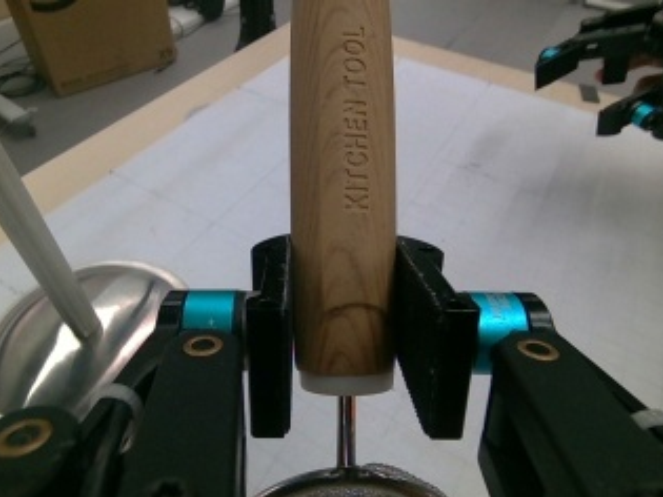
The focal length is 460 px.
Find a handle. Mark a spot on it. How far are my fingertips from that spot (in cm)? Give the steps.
Where the fingertips would meet: pixel (338, 283), depth ≈ 11.4 cm
Handle: pixel (339, 60), depth ≈ 9.0 cm
Forward = object depth - fingertip depth = 9.0 - 11.4 = -2.4 cm
Right of the fingertips ≈ -0.2 cm
Down from the fingertips ≈ -4.6 cm
Total distance = sqrt(forward^2 + right^2 + down^2) = sqrt((-2.4)^2 + (-0.2)^2 + (-4.6)^2) = 5.2 cm
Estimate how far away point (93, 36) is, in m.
1.711
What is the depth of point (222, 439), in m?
0.053
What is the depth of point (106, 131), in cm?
51.7
